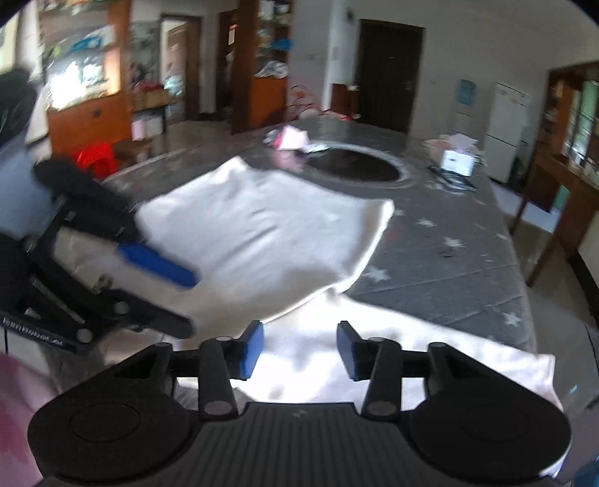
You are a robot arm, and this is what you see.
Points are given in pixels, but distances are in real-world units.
pixel (360, 314) distance from pixel (237, 345) = 12.8 centimeters.
sensor-to-pixel (253, 26) distance = 243.2 centimeters.
pixel (237, 345) z-depth = 10.0 centimeters.
which farther pixel (360, 314) or pixel (428, 278) = Pixel (428, 278).
pixel (263, 86) camera distance = 310.1 centimeters.
